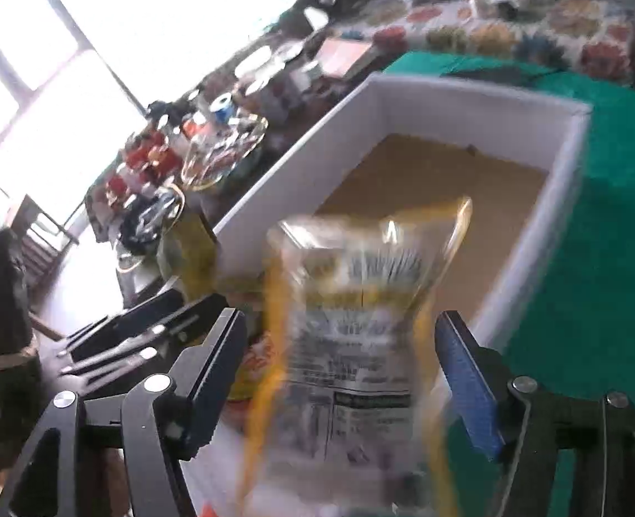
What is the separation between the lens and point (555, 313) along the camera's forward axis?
255mm

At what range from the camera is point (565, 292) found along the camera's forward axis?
0.848 feet

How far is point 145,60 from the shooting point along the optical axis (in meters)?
1.96

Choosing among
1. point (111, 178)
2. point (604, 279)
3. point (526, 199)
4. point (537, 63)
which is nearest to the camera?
point (604, 279)

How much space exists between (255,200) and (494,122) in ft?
0.97

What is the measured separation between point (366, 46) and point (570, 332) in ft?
2.83

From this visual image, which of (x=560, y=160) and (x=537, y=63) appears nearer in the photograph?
(x=560, y=160)

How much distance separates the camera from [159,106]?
1119 millimetres

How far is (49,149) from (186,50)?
131.2cm

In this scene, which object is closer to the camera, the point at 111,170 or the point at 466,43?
the point at 466,43

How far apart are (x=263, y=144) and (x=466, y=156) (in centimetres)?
46.2

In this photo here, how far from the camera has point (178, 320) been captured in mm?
187

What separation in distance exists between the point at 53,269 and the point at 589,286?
3041 millimetres

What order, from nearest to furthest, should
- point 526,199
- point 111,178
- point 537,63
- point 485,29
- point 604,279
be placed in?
point 604,279, point 526,199, point 537,63, point 485,29, point 111,178

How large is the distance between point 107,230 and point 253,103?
2.158ft

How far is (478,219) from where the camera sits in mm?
341

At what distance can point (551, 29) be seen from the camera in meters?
0.57

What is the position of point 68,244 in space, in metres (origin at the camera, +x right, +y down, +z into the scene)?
(-1.959, -0.059, 2.170)

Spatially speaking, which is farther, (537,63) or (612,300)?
(537,63)

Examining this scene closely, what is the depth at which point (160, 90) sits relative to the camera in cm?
214.7

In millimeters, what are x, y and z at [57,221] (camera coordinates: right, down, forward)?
(-2086, -239, 2145)

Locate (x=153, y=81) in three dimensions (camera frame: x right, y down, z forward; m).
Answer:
(-1.244, -1.275, 2.085)

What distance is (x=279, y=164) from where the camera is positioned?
0.41 metres
